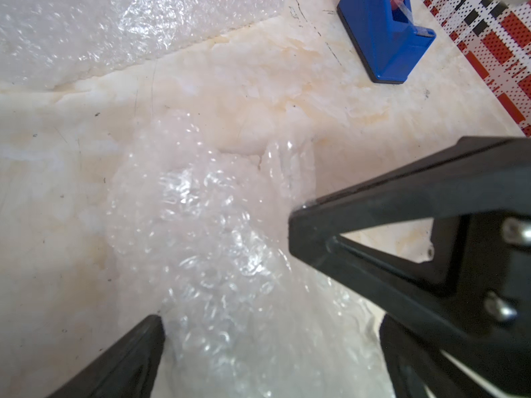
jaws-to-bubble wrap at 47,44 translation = left by 13.8 centimetres, up by 10.5 centimetres, forward by 10.2 centimetres
